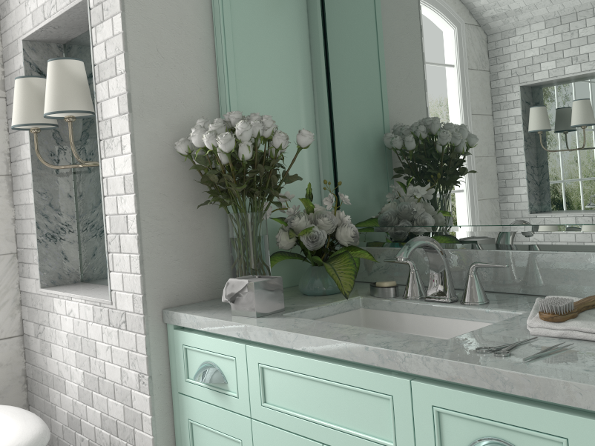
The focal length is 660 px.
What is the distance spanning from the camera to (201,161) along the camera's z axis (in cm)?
213

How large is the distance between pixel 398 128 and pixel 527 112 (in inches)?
19.6

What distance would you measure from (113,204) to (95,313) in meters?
0.46

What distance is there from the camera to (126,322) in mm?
2289

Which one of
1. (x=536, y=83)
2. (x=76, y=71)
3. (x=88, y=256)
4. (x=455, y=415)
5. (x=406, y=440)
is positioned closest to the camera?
(x=455, y=415)

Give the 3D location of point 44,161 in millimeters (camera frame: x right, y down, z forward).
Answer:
(-1044, -257, 2711)

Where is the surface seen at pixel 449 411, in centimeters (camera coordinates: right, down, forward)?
(31, 38, 136)

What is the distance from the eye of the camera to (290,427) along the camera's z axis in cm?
177

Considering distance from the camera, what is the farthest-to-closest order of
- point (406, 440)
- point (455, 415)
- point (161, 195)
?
point (161, 195), point (406, 440), point (455, 415)

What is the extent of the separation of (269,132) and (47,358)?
1.55m

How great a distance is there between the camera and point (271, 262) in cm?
230

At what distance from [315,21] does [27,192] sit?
4.87ft

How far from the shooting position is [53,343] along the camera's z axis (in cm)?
282

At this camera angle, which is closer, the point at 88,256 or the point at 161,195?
the point at 161,195

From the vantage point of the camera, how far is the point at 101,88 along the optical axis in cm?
229

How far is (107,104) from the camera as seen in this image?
2.26 m

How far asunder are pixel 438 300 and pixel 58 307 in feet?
5.28

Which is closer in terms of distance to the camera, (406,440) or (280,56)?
(406,440)

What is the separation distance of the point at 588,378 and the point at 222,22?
5.64 ft

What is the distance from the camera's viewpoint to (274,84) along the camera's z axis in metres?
2.48

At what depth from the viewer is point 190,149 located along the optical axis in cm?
219

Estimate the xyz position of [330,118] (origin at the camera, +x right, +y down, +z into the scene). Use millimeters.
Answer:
(130, -414, 2571)

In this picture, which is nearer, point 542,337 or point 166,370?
point 542,337
